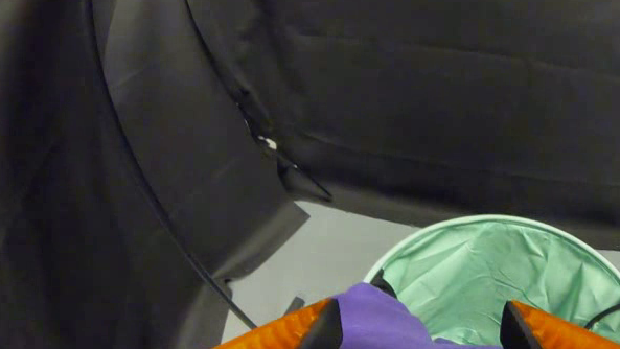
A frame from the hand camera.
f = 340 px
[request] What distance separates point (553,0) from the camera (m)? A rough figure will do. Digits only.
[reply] 0.39
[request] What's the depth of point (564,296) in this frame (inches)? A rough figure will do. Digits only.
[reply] 15
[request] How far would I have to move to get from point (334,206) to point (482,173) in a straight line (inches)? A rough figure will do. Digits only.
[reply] 20
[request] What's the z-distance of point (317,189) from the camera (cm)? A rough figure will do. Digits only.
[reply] 106
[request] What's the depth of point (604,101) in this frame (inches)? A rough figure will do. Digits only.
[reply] 19
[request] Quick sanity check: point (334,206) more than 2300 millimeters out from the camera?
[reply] no
